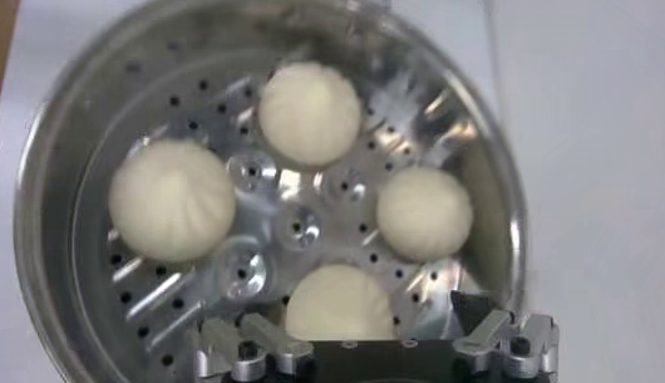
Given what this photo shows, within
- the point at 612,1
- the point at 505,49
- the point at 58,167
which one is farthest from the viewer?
the point at 505,49

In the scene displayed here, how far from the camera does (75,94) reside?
22.6 cm

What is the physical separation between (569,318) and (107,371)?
486mm

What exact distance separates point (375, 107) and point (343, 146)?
60mm

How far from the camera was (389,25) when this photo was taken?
0.306m

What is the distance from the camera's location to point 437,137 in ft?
1.139

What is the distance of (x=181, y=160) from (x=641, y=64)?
1.542 ft

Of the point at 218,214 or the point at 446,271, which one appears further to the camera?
the point at 446,271

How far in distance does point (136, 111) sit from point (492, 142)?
264 millimetres

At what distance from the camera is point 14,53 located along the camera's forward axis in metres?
0.445

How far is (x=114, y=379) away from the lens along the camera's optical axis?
23.0 centimetres

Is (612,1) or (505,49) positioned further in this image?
(505,49)

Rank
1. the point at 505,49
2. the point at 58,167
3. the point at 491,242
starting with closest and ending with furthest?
the point at 58,167 → the point at 491,242 → the point at 505,49

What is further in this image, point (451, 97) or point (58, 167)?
point (451, 97)

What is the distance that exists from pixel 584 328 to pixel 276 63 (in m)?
0.444

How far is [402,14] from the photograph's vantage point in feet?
1.969

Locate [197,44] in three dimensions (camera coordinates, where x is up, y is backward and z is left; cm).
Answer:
(10.3, -29.9, 9.5)

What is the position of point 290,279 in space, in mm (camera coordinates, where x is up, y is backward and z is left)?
(-63, -297, 30)

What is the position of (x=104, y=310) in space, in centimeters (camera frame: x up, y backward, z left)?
(-7.3, -25.3, 13.8)

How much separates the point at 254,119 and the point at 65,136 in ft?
0.427

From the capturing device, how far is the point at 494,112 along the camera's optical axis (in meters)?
0.600

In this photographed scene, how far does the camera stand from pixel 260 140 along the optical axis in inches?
12.68

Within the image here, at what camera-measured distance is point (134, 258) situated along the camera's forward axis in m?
0.273
